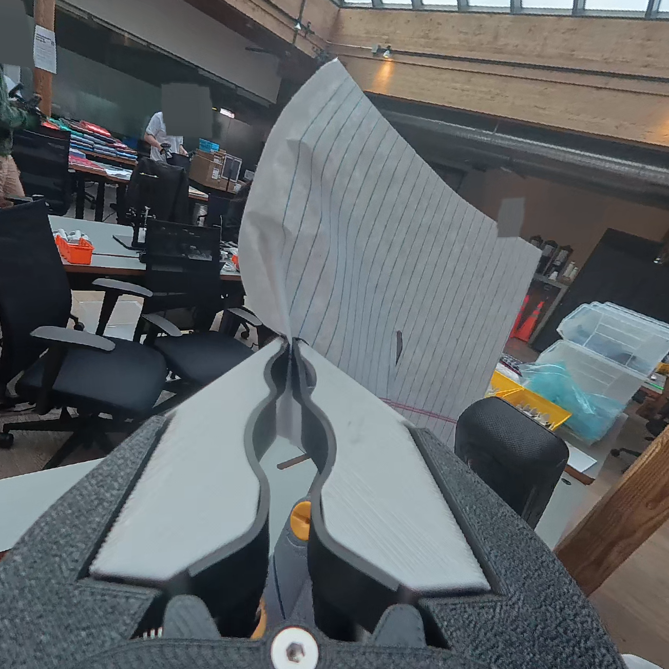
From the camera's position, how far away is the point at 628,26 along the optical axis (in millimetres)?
5916

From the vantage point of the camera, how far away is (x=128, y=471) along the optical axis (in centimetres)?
7.6

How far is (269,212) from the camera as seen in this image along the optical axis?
0.449ft

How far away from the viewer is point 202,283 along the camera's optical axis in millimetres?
2169

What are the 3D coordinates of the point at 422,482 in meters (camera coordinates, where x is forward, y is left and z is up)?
(0.081, -0.017, -0.029)

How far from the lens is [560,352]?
1.929m

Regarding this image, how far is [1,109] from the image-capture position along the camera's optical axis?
2.475m

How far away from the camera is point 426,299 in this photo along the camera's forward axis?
0.173 meters

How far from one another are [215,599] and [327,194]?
0.403 ft

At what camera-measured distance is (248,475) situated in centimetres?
7.8

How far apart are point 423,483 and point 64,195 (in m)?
4.213

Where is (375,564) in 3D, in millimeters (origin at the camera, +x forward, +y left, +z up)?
(63, -6, -37)

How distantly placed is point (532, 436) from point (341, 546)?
138 millimetres

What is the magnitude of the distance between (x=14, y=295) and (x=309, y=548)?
1.583 meters

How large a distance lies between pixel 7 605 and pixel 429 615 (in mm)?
61

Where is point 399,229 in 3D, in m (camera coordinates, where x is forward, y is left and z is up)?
(0.161, -0.022, 0.037)

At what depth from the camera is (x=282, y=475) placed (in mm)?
999

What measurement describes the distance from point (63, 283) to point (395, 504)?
188.5cm
